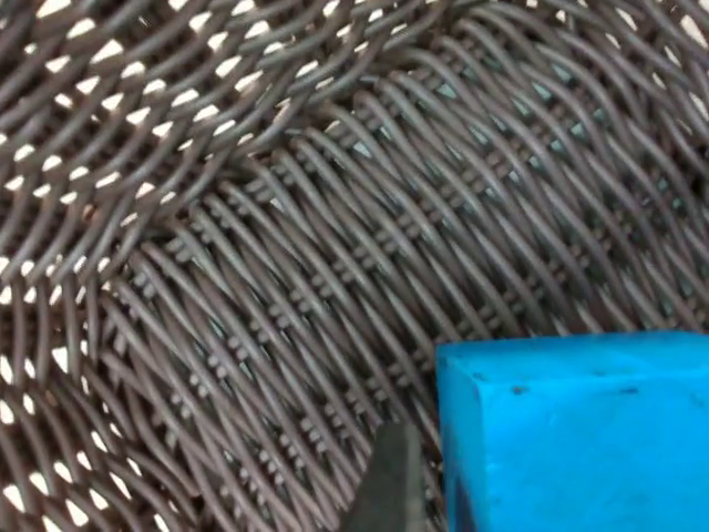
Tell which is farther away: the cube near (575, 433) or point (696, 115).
Point (696, 115)

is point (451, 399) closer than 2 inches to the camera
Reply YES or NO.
NO

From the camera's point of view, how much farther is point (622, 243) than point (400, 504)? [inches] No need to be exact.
2 inches

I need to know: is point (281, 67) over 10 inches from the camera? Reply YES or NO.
NO

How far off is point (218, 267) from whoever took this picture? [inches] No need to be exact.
6 inches

